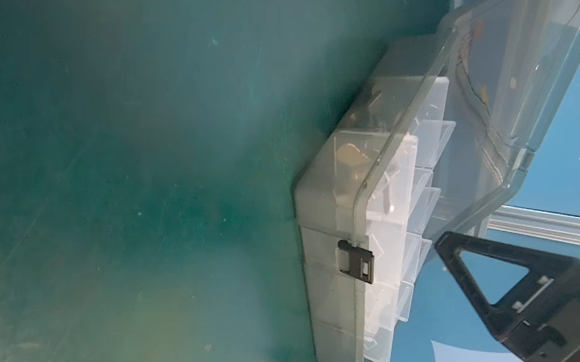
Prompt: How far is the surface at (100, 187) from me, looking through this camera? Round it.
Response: 5in.

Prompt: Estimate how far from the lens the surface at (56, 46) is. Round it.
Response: 4in.

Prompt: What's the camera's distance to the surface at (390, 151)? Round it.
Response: 10in.

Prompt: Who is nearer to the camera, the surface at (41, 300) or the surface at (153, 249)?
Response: The surface at (41, 300).

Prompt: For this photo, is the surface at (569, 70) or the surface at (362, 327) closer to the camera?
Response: The surface at (362, 327).

